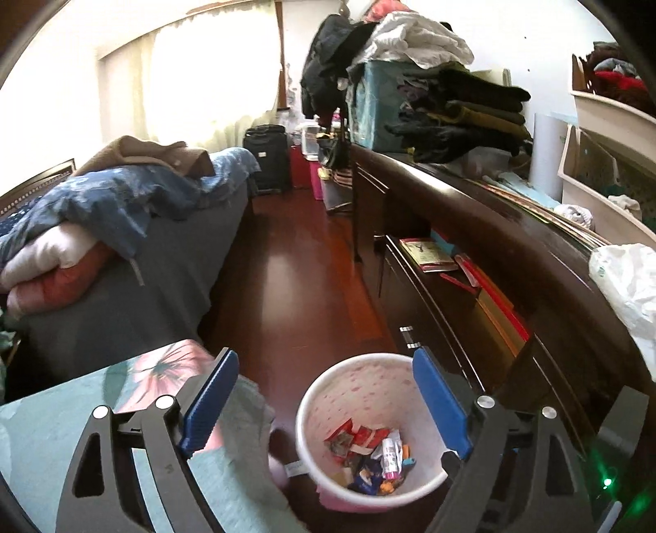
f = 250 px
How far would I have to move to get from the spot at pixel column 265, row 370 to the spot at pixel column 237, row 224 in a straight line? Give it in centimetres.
88.9
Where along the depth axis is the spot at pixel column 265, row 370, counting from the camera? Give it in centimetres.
83.1
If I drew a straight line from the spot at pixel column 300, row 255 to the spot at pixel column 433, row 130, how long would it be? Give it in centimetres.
112.6
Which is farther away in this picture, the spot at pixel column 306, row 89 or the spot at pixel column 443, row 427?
spot at pixel column 306, row 89
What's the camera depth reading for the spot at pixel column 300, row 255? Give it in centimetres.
145.8
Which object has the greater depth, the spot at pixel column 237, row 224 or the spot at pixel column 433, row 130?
spot at pixel column 237, row 224
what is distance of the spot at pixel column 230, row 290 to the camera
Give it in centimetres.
120.2
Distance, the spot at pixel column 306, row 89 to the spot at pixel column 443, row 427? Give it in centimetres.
147.1
